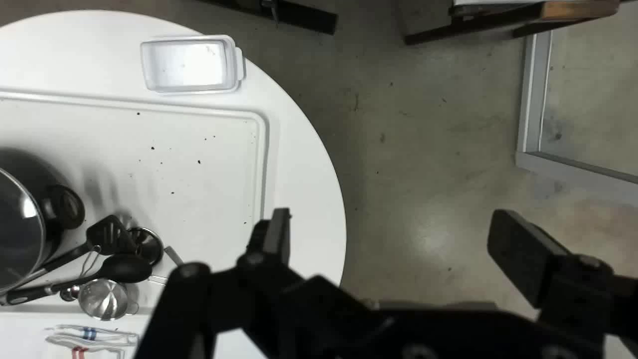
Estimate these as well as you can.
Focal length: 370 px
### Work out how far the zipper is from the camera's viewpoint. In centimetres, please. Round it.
not visible

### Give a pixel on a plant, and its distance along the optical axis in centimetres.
not in this picture

### camera to the spot at column 353, row 24 distance pls
In centimetres, please. Round it.
145

### Locate a pot with one point.
column 35, row 167

